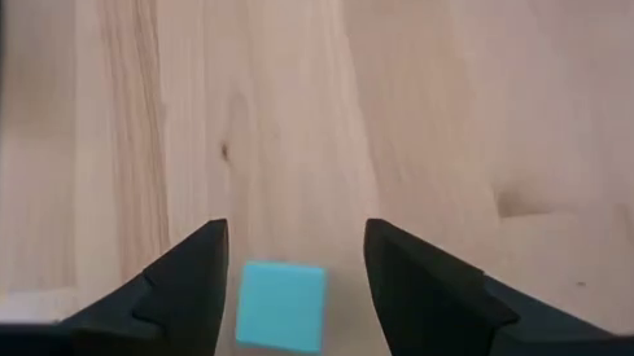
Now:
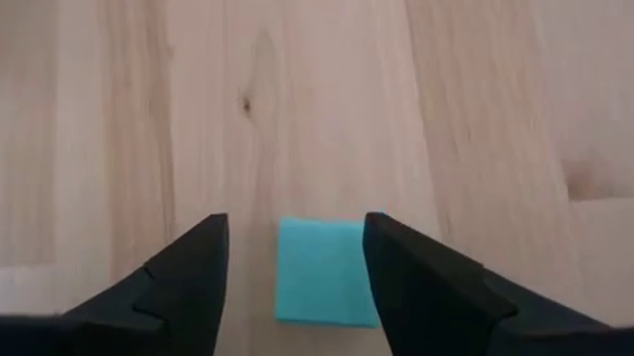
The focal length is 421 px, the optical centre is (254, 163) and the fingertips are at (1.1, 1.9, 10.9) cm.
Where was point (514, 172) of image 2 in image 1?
[450, 197]
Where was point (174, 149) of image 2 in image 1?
[167, 192]
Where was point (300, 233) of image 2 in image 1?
[263, 274]
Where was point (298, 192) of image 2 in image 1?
[269, 222]
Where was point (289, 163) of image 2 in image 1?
[261, 200]
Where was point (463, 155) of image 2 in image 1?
[407, 186]
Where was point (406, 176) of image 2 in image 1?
[359, 206]
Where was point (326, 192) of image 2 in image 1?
[292, 221]
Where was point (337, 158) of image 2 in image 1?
[300, 194]
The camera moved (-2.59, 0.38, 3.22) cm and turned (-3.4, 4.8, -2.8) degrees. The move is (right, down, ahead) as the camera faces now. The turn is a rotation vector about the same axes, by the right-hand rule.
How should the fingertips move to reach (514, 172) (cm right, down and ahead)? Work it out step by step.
In image 1: (450, 197)
Lens distortion: small
Corrected for the turn = (450, 197) rotated by (3.4, -4.8, 2.8) degrees = (407, 180)
Disparity in x = 407 − 514 = -107 px
Pixels from centre = 407 − 254 = 153 px
Depth = (focal length × move right − pixels from centre × move ahead) / disparity = (421 × (-2.59) − 153 × 3.22) / (-107) = (-1090.39 − 492.66) / (-107) = -1583.05 / (-107) = 14.8 cm
Right of the camera = (x − centre x) × depth / focal length = (514 − 254) × 14.8 / 421 = 9.1 cm
Down from the camera = (y − centre y) × depth / focal length = (172 − 163) × 14.8 / 421 = 0.3 cm
From the fingertips = (right, down, depth) − fingertips = (9.1, 0.3, 14.8) − (1.1, 1.9, 10.9) = (8.0, -1.6, 3.9) cm
Between the fingers? no
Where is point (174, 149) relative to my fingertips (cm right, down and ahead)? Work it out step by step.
In image 1: (167, 192)
Lens distortion: small
Corrected for the turn = (167, 192) rotated by (3.4, -4.8, 2.8) degrees = (129, 162)
Disparity in x = 129 − 174 = -45 px
Pixels from centre = 129 − 254 = -125 px
Depth = (focal length × move right − pixels from centre × move ahead) / disparity = (421 × (-2.59) − (-125) × 3.22) / (-45) = (-1090.39 − (-402.5)) / (-45) = -687.89 / (-45) = 15.3 cm
Right of the camera = (x − centre x) × depth / focal length = (174 − 254) × 15.3 / 421 = -2.9 cm
Down from the camera = (y − centre y) × depth / focal length = (149 − 163) × 15.3 / 421 = -0.5 cm
From the fingertips = (right, down, depth) − fingertips = (-2.9, -0.5, 15.3) − (1.1, 1.9, 10.9) = (-4.0, -2.4, 4.4) cm
Between the fingers? no
